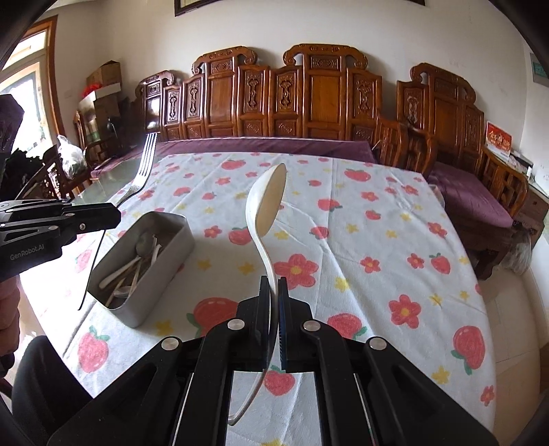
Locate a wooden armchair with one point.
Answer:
(474, 192)

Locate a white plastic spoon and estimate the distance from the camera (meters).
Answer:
[266, 202], 0.131 meters

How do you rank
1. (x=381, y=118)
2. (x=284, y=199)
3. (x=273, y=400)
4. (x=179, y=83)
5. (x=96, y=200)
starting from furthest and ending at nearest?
(x=179, y=83), (x=381, y=118), (x=96, y=200), (x=284, y=199), (x=273, y=400)

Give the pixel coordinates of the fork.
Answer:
(144, 168)

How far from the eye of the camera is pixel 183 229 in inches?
12.90

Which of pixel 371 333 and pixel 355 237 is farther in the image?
pixel 355 237

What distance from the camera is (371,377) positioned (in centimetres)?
5.4

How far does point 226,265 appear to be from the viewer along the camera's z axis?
1.098 ft

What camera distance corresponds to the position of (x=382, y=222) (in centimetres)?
39.8

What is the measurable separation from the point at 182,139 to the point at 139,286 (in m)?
1.563

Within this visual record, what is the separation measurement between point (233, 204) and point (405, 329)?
1.350ft

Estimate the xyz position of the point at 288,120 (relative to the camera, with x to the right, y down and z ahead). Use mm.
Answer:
(94, -695, 1199)

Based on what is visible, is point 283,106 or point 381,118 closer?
point 381,118

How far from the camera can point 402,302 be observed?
0.849 feet

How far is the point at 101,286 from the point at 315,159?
2.189ft

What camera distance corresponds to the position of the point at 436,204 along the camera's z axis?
1.455 ft

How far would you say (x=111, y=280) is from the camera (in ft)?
0.941

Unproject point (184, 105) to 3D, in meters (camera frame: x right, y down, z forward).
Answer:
(-0.689, -0.977, 1.327)

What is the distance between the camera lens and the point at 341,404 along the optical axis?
4.1 centimetres

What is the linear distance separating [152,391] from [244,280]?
27.1cm
